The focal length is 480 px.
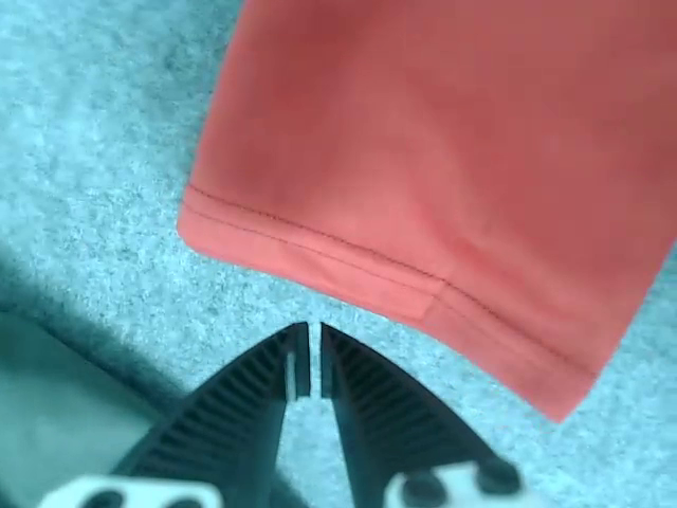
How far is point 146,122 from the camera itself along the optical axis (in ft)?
0.544

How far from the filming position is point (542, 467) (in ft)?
0.639

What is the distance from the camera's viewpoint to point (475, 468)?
3.05 inches

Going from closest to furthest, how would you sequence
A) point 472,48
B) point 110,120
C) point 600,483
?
point 472,48 < point 110,120 < point 600,483

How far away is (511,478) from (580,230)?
0.301 feet

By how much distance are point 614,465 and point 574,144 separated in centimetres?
13.3

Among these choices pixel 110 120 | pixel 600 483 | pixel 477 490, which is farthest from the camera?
pixel 600 483

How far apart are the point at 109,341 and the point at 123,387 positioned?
0.022m

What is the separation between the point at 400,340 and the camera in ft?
0.600

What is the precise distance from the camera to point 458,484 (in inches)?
2.90

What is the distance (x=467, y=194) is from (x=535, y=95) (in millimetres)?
33

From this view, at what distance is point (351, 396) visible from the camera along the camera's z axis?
0.102 meters

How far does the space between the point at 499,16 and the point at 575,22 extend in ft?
0.080

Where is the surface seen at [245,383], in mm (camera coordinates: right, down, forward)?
(-20, 28, 105)

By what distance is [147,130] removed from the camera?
0.167 metres

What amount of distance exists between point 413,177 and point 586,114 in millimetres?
52

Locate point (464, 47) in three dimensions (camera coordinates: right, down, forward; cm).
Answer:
(3.6, -5.9, 13.6)

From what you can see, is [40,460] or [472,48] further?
[40,460]

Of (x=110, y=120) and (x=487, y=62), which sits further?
(x=110, y=120)

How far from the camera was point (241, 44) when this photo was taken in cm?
14.4

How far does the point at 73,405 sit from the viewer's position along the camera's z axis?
0.172m

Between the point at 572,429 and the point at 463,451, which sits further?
the point at 572,429

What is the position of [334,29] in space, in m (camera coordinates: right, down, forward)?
(-0.001, -0.064, 0.137)
